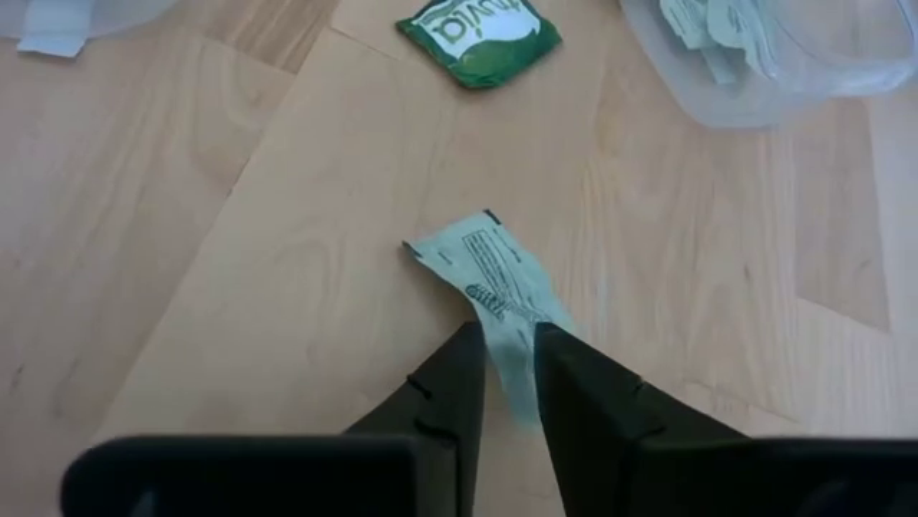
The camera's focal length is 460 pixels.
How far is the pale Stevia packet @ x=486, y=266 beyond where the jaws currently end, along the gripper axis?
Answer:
Roughly 1.7 cm ahead of the tips.
